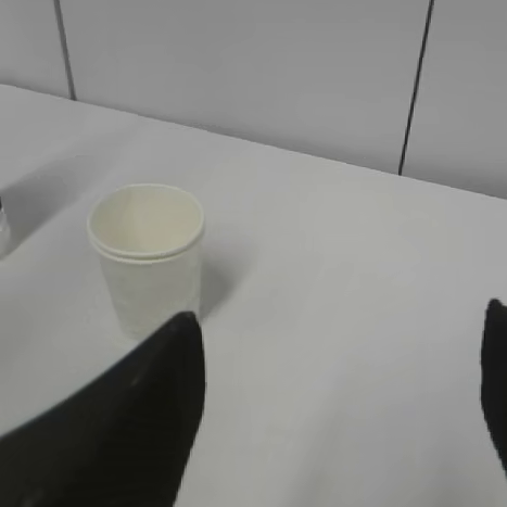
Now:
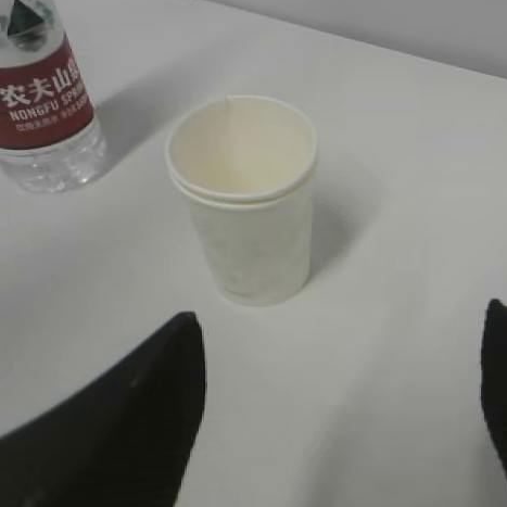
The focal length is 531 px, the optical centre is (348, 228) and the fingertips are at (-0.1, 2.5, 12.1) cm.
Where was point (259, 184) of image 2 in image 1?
[160, 246]
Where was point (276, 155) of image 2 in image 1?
[170, 225]
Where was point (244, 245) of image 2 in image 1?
[152, 290]
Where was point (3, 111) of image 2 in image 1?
out of view
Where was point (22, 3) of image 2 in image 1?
out of view
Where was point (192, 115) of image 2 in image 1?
[105, 198]
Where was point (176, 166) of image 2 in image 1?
[96, 234]
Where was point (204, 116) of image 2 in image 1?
[114, 199]
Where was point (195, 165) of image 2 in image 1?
[110, 233]
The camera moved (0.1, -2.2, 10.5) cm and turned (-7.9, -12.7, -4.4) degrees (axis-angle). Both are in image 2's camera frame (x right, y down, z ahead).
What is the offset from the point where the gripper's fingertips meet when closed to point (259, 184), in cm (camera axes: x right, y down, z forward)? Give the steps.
Match in image 1: (160, 246)
Lens distortion: small, but the parallax is too slight for a reliable depth
Estimated depth ≈ 28.6 cm
Right of the camera = (x - centre x) · depth / focal length = (259 - 348) · 28.6 / 531 = -4.8 cm
Down from the camera = (y - centre y) · depth / focal length = (184 - 228) · 28.6 / 531 = -2.4 cm
From the fingertips = (right, down, depth) - fingertips = (-4.8, -2.4, 28.6) - (-0.1, 2.5, 12.1) = (-4.7, -4.9, 16.5) cm
Would the fingertips close on that exact spot? no
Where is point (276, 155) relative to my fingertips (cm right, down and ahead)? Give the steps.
Match in image 1: (170, 225)
Lens distortion: small, but the parallax is too slight for a reliable depth
Estimated depth ≈ 27.1 cm
Right of the camera = (x - centre x) · depth / focal length = (276 - 348) · 27.1 / 531 = -3.7 cm
Down from the camera = (y - centre y) · depth / focal length = (155 - 228) · 27.1 / 531 = -3.7 cm
From the fingertips = (right, down, depth) - fingertips = (-3.7, -3.7, 27.1) - (-0.1, 2.5, 12.1) = (-3.6, -6.2, 15.0) cm
Would the fingertips close on that exact spot? no
